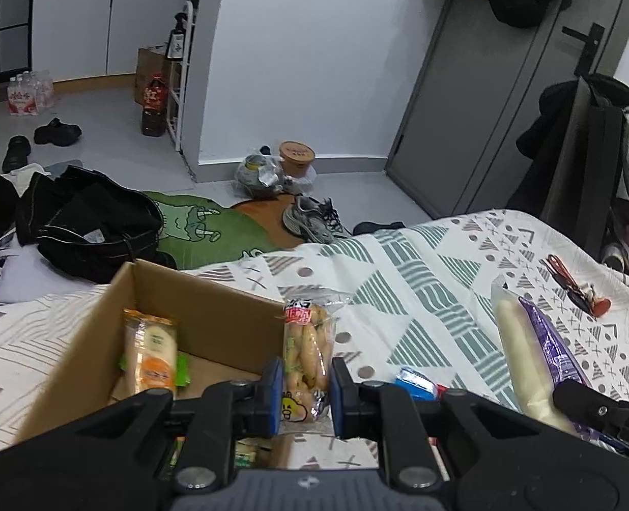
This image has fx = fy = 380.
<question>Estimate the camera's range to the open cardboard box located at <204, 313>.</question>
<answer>28.5 centimeters</answer>
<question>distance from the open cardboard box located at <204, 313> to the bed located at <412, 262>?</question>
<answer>30.4 centimeters</answer>
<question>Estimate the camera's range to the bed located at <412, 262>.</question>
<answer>49.5 centimeters</answer>
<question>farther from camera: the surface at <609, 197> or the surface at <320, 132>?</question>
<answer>the surface at <320, 132></answer>
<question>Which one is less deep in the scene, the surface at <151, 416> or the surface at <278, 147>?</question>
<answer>the surface at <151, 416></answer>
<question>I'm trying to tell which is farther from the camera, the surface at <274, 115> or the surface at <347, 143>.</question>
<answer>the surface at <347, 143></answer>
